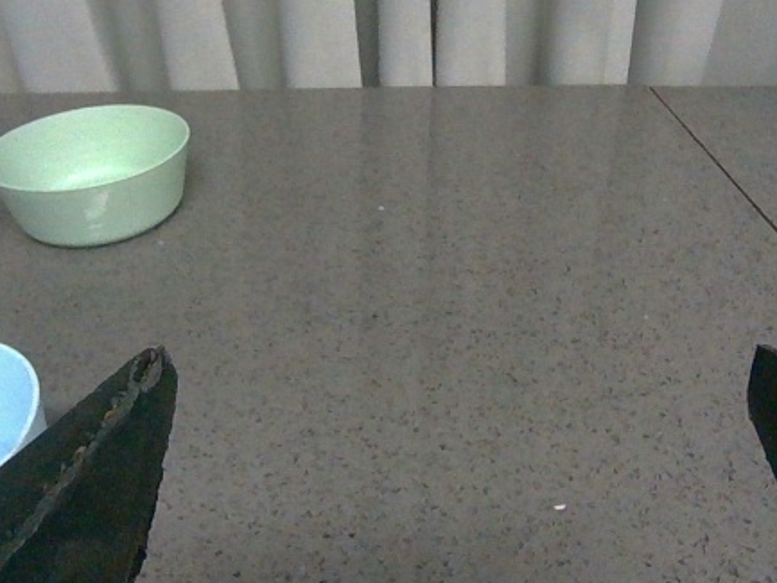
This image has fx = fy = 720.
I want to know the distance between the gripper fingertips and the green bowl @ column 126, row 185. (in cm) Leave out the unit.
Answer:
32.7
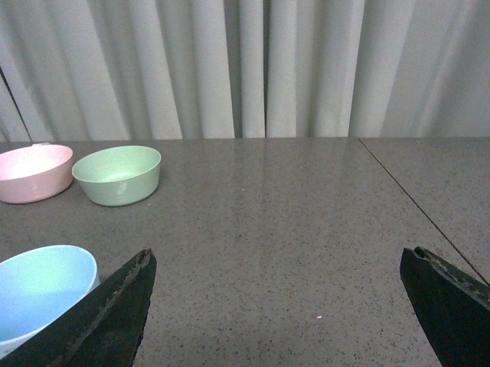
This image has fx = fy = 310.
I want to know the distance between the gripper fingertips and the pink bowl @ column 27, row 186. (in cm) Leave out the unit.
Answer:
41.9
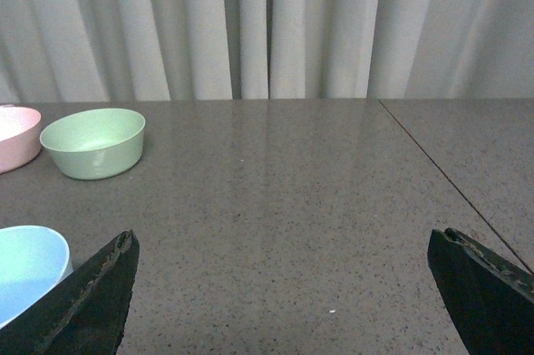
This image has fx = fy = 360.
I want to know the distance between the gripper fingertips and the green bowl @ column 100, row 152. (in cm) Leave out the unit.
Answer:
32.5
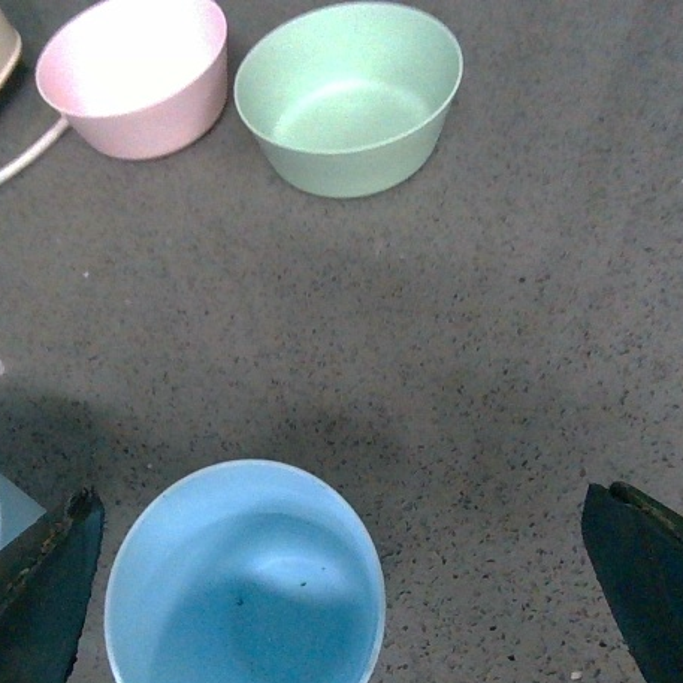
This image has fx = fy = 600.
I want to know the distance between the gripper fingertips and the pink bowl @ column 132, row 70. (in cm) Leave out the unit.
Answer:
37.8
